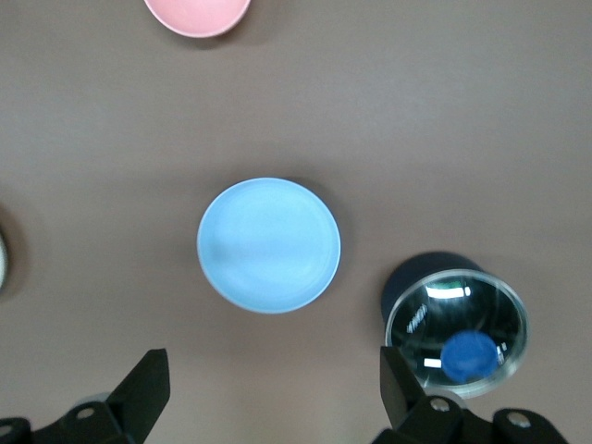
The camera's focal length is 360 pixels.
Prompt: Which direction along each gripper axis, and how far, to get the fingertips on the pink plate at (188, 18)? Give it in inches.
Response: 4.9 inches left, then 11.1 inches up, then 12.5 inches forward

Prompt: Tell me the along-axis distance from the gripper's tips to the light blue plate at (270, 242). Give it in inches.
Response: 13.9 inches

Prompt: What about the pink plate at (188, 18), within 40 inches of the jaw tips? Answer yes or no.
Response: yes

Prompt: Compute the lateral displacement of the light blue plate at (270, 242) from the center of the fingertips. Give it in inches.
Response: 1.0 inches left

